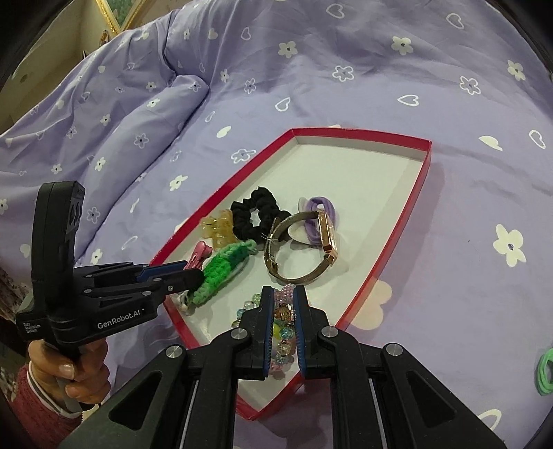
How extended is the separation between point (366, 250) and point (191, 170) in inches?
13.70

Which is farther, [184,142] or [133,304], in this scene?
[184,142]

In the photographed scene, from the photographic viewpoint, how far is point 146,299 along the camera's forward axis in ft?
0.39

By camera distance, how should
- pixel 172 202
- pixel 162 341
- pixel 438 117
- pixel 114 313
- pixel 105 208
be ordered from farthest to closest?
pixel 105 208, pixel 172 202, pixel 438 117, pixel 162 341, pixel 114 313

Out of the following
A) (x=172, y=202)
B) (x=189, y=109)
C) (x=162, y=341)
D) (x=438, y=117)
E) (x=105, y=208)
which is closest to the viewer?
(x=162, y=341)

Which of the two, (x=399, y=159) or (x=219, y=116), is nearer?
(x=399, y=159)

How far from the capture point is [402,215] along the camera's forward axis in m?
0.14

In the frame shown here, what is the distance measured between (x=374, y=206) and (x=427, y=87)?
0.894 ft

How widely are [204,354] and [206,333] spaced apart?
0.369 ft

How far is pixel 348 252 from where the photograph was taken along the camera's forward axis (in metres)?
0.17

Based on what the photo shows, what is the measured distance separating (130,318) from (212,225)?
0.440ft

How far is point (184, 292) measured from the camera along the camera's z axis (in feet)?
0.61

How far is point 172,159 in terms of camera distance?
457 mm

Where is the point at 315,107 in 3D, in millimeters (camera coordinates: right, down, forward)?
(59, -226, 319)

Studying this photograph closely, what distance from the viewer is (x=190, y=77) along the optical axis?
516 mm

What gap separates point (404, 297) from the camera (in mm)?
124

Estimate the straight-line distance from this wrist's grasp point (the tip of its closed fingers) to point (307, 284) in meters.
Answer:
0.04

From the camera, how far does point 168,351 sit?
0.06 metres

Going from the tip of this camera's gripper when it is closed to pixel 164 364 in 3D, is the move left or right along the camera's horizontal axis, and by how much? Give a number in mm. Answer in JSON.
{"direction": "left", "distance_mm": 40}

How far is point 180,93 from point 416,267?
725 millimetres

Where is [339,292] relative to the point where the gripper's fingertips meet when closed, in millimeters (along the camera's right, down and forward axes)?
(41, 3, 17)

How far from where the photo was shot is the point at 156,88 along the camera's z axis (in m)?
0.58

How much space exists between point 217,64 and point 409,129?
1.853ft

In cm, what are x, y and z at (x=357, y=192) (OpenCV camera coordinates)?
(7.7, -4.5, 20.2)

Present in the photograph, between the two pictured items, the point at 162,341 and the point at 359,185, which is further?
the point at 359,185

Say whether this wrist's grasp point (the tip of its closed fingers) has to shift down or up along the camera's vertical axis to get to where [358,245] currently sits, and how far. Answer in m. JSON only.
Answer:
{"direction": "up", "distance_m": 0.029}

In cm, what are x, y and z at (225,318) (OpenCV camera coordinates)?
(-4.8, 7.0, 16.8)
